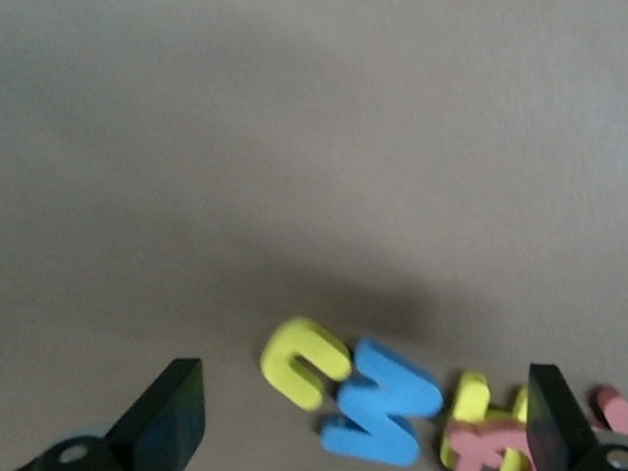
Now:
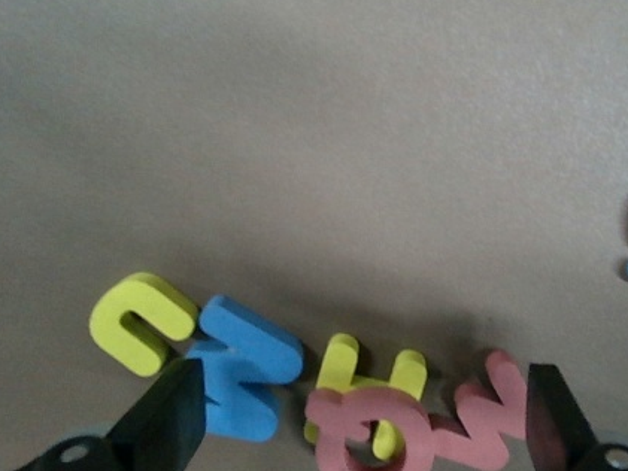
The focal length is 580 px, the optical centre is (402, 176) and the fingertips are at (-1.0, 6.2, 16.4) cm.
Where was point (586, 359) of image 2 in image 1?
out of view
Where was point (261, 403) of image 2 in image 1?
[406, 432]
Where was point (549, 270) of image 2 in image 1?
out of view
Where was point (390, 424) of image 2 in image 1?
[516, 451]
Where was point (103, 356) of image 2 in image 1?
[276, 394]
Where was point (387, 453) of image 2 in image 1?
out of view
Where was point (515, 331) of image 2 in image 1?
[623, 370]
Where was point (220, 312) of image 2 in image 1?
[371, 354]
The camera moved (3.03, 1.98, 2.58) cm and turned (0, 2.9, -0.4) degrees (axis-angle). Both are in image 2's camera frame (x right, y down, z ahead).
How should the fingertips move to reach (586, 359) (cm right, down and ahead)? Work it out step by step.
In image 1: out of view, so can't triangulate
Estimated depth ≈ 17.3 cm
Right of the camera = (x - centre x) · depth / focal length = (586 - 402) · 17.3 / 580 = 5.5 cm
Down from the camera = (y - centre y) · depth / focal length = (359 - 176) · 17.3 / 580 = 5.5 cm
From the fingertips = (right, down, depth) - fingertips = (5.5, 5.5, 17.3) - (-1.0, 6.2, 16.4) = (6.5, -0.7, 0.9) cm
If I closed now, would that point be between the fingertips? no
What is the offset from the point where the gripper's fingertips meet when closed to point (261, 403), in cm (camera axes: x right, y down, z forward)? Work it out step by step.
In image 1: (406, 432)
Lens distortion: small
With the camera's turn undone = (406, 432) rotated by (0, -2.9, 0.4) degrees = (375, 432)
Shift in x = 375 - 261 = 114 px
Pixels from centre = 375 - 402 = -27 px
Depth = (focal length · move right - pixels from centre · move ahead) / shift = (580 · 3.03 - (-27) · 2.58) / 114 = (1757.4 - (-69.66)) / 114 = 1827.06 / 114 = 16.0 cm
Right of the camera = (x - centre x) · depth / focal length = (261 - 402) · 16.0 / 580 = -3.9 cm
Down from the camera = (y - centre y) · depth / focal length = (403 - 176) · 16.0 / 580 = 6.3 cm
From the fingertips = (right, down, depth) - fingertips = (-3.9, 6.3, 16.0) - (-1.0, 6.2, 16.4) = (-2.9, 0.1, -0.4) cm
If I closed now, would that point be between the fingertips? maybe
